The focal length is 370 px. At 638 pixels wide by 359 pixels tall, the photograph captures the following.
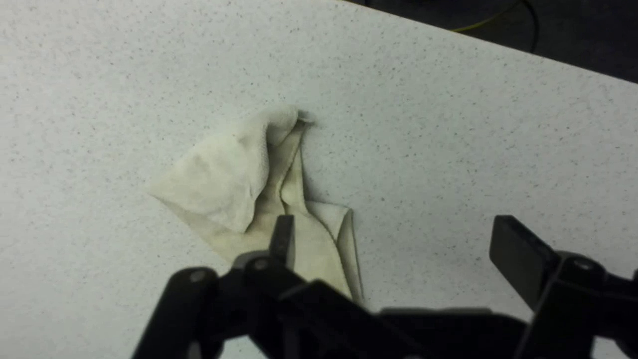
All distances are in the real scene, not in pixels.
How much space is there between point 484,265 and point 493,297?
0.114 feet

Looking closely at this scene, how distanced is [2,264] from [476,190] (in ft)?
1.625

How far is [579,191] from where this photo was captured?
298 mm

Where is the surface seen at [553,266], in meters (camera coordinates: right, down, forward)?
(0.076, 0.028, 0.120)

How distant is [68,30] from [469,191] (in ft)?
1.218

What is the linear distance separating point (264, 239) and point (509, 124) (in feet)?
0.744

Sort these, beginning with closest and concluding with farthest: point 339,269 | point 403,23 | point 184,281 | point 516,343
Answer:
point 516,343 < point 184,281 < point 403,23 < point 339,269

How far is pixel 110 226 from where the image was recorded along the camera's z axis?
368 mm

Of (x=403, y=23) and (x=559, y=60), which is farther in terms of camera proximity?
(x=559, y=60)

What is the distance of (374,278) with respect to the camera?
346mm

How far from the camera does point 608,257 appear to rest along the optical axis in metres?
0.311

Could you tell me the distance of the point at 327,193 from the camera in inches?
12.89

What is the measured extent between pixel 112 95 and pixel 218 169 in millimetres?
118

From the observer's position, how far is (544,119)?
286 mm

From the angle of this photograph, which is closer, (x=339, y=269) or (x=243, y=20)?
(x=243, y=20)

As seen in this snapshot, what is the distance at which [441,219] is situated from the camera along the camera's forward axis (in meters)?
0.320

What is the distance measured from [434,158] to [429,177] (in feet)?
0.055

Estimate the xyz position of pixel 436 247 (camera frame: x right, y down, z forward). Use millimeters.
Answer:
(104, 60, 328)

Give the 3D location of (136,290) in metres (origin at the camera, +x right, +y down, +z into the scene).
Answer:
(-0.195, 0.117, 0.388)

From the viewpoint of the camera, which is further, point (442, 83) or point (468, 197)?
point (468, 197)

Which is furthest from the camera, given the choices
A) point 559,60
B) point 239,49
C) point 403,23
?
point 559,60

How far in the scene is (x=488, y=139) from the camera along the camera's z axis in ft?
0.970

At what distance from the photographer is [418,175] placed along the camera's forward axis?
12.27 inches
